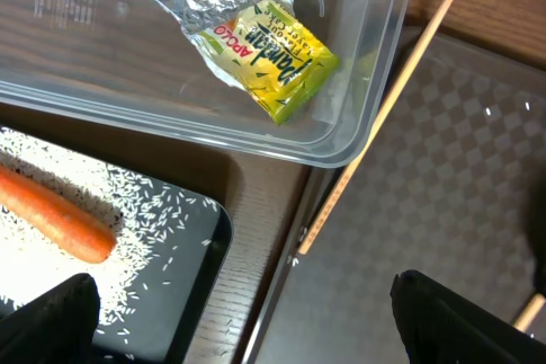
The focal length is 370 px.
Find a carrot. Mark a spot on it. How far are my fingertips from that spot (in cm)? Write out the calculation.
Where the fingertips would meet: pixel (243, 291), depth ≈ 9.5 cm
Carrot: pixel (68, 224), depth ≈ 25.7 cm
Ahead = object depth - fingertip depth = 25.7 - 9.5 = 16.2 cm
Right of the fingertips ≈ -12.5 cm
Down from the fingertips ≈ 1.1 cm
Distance = √(ahead² + right² + down²) = √(16.2² + (-12.5)² + 1.1²) = 20.5 cm
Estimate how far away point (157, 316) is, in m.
0.301
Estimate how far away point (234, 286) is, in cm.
30.2
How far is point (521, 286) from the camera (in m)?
0.308
